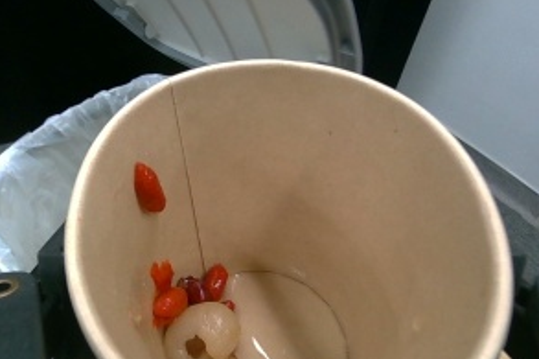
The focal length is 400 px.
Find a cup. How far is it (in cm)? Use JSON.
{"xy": [350, 188], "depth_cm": 11.5}
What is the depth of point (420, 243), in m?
0.09
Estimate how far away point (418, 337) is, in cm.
8.3
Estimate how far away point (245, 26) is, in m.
0.24
